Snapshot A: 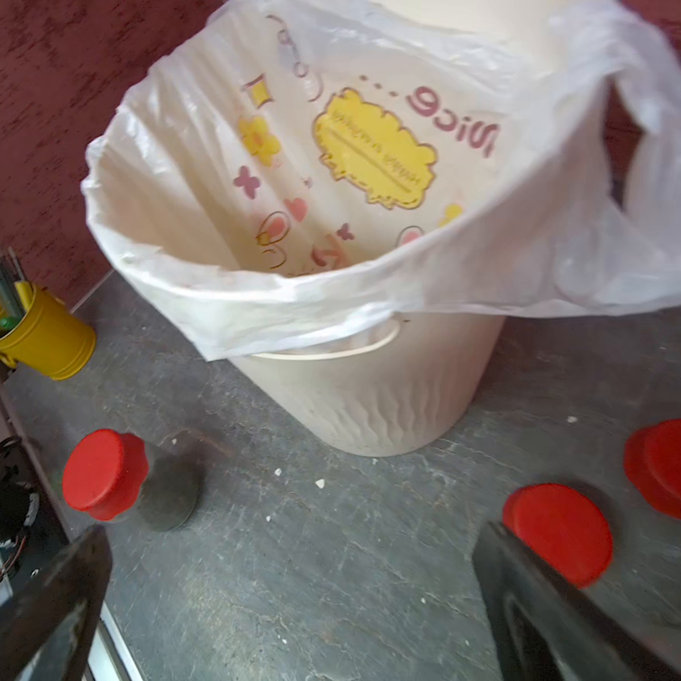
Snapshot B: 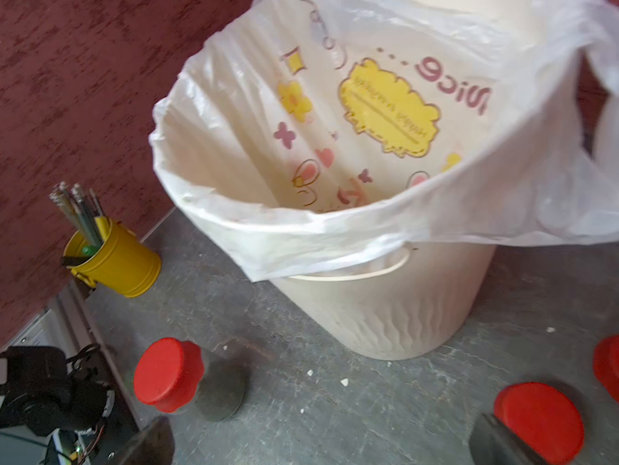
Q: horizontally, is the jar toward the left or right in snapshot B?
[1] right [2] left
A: [2] left
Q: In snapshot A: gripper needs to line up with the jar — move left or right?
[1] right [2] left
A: [2] left
